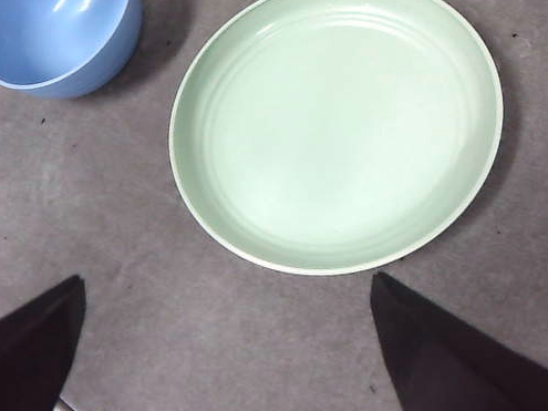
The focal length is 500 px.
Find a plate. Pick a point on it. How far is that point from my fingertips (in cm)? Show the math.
Where the fingertips would meet: at (231, 290), depth ~ 12.3 cm
Plate: at (335, 122), depth ~ 32.3 cm
Ahead = object depth - fingertip depth = 32.3 - 12.3 = 20.0 cm
Right of the fingertips ~ 6.9 cm
Down from the fingertips ~ -6.1 cm
Total distance = sqrt(ahead**2 + right**2 + down**2) = sqrt(20.0**2 + 6.9**2 + (-6.1)**2) = 22.0 cm
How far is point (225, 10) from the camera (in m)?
0.39
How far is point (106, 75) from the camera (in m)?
0.37
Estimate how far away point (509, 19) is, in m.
0.32
